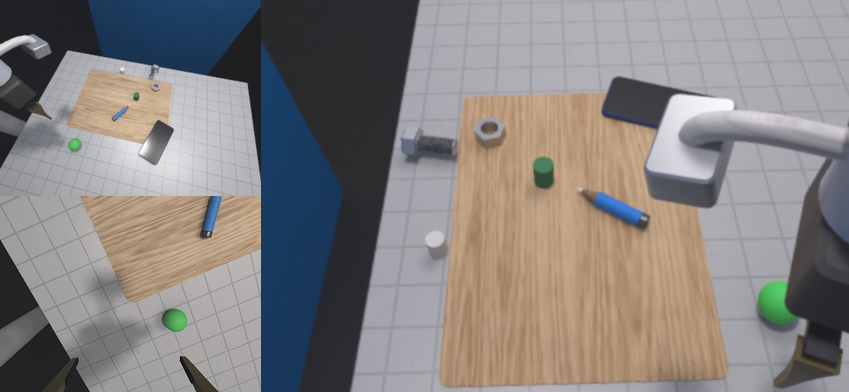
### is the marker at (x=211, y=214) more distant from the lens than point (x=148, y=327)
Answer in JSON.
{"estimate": false}

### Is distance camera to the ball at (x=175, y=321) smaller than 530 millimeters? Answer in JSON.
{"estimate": true}

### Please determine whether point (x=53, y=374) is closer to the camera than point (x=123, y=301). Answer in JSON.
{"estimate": false}

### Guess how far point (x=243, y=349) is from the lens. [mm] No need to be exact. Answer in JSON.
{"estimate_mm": 335}

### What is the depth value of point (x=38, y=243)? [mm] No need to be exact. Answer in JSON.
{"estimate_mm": 272}

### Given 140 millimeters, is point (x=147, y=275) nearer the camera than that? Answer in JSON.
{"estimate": false}

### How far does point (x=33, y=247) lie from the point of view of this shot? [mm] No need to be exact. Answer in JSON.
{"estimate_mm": 273}

